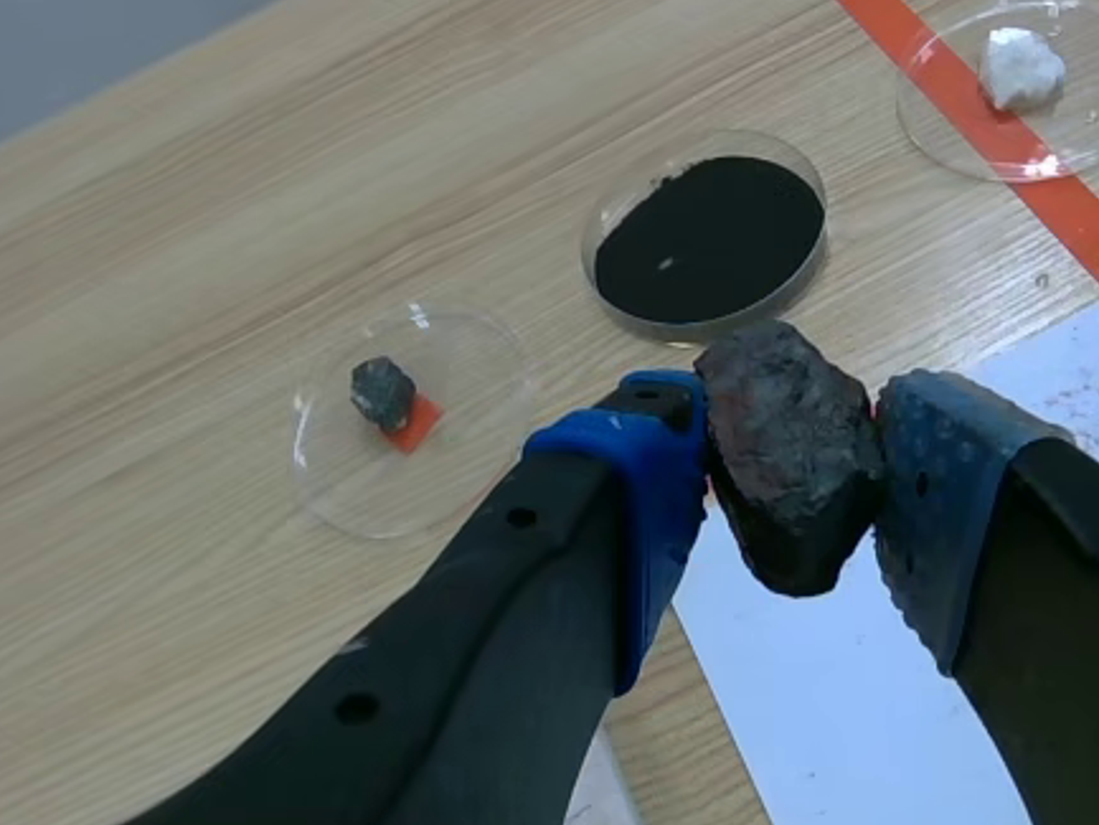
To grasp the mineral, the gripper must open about 0.8 inches.
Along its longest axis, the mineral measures 1.3 inches.
